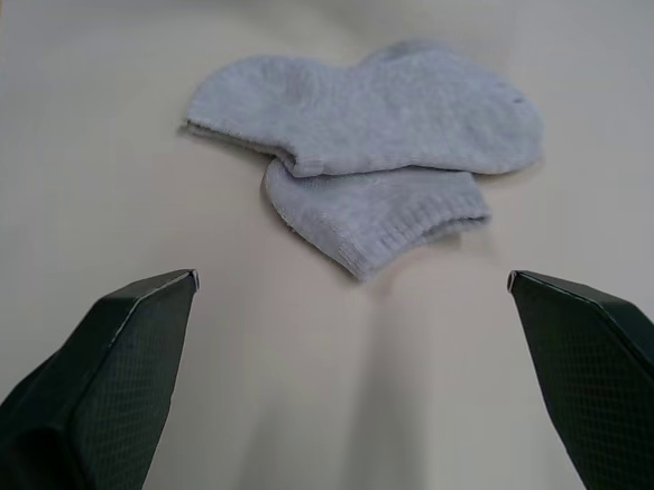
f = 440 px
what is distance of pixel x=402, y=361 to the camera About 144 millimetres
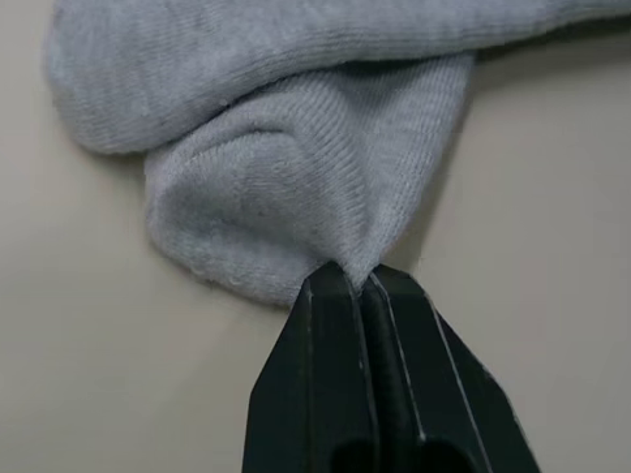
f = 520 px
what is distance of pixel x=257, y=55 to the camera About 97 millimetres
